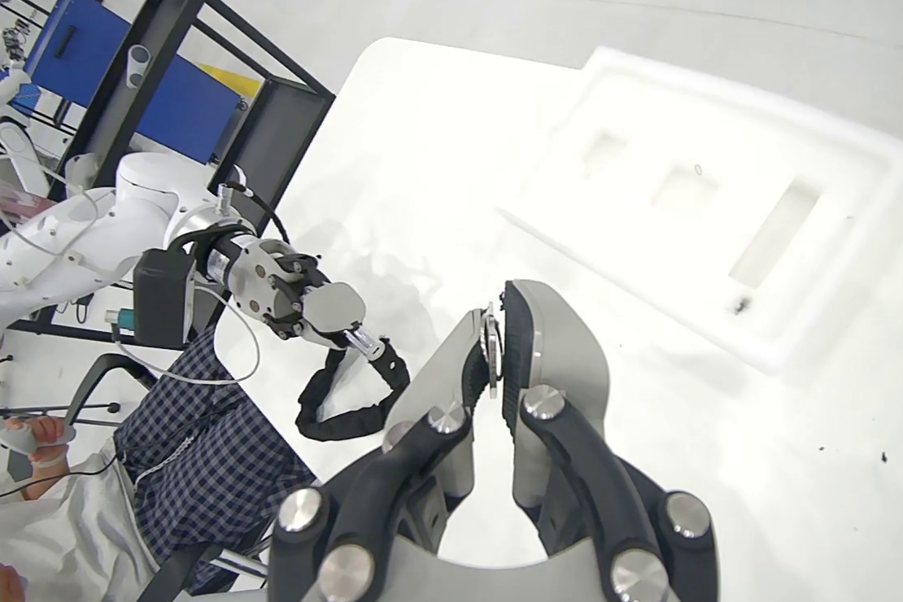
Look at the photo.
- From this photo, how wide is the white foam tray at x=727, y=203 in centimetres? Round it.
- Around 21 cm across.
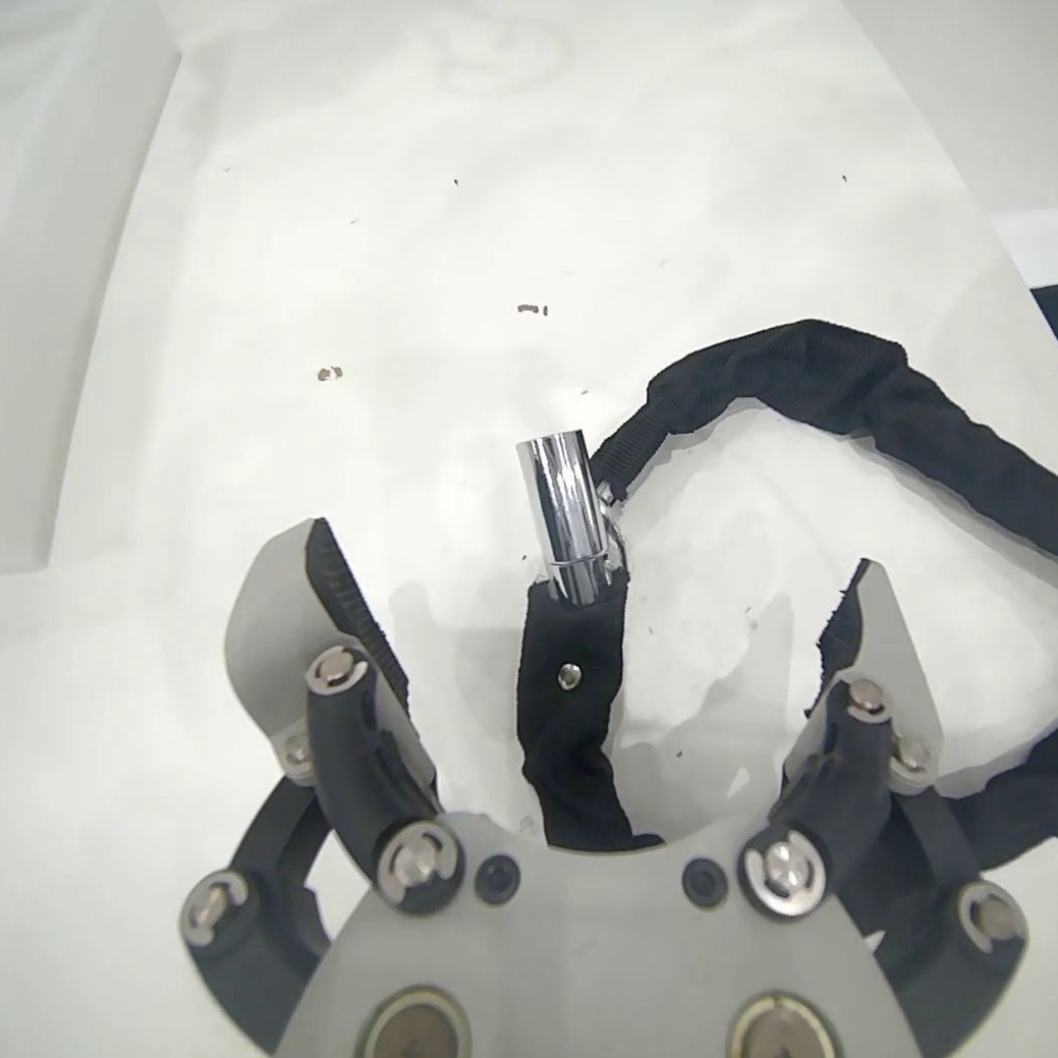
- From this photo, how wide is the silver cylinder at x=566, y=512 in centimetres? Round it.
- Around 2 cm across.
